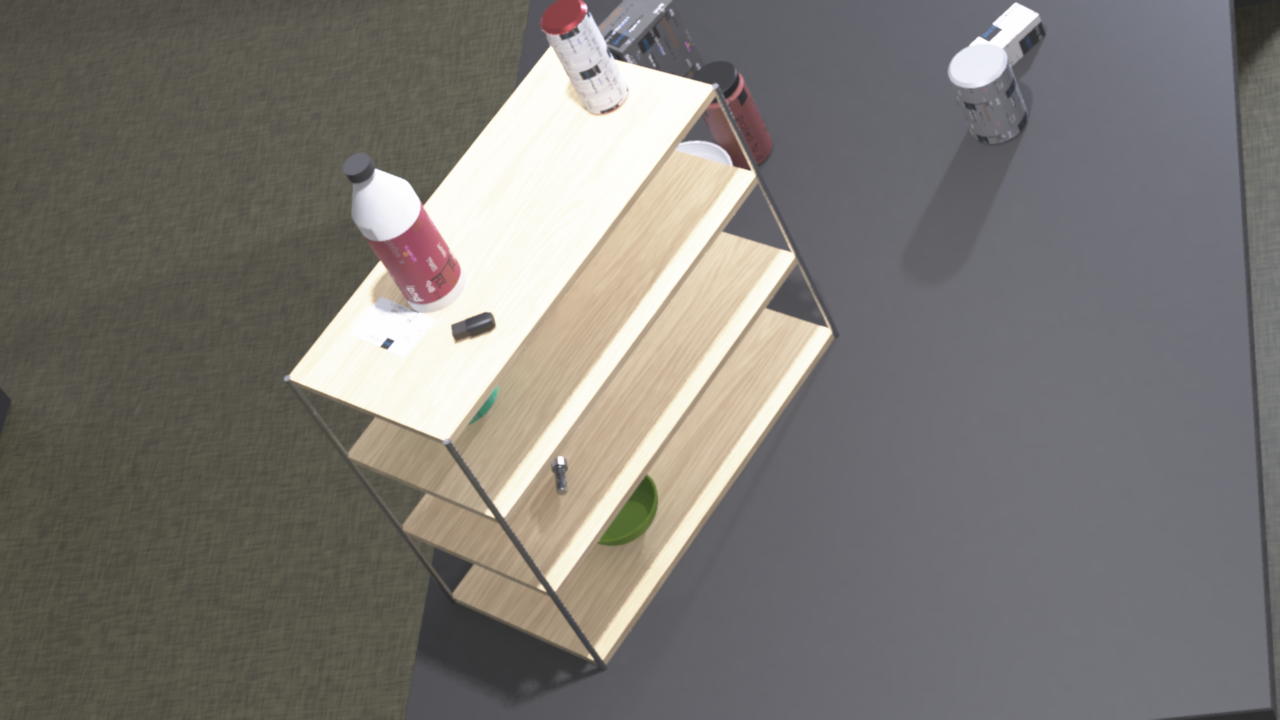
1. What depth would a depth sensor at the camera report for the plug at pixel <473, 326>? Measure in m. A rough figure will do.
It's about 2.7m away.
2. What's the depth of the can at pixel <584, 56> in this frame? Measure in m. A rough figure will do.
2.8m from the camera.
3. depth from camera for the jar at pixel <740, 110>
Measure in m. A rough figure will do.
I'd say 3.3m.
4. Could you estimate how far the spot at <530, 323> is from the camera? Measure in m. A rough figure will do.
2.7m.
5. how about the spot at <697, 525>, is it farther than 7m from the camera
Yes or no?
No
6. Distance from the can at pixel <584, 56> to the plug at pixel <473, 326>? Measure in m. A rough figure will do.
Looks like 0.3m.
